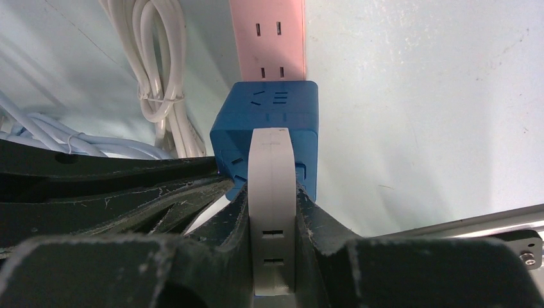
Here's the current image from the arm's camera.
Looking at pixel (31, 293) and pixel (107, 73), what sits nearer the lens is pixel (31, 293).
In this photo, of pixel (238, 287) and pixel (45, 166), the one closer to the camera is pixel (238, 287).
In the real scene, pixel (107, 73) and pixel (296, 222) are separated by 0.214 metres, point to point.
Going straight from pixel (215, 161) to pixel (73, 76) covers 0.171 metres.
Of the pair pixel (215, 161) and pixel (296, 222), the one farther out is pixel (215, 161).
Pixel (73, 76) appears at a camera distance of 0.234 metres.
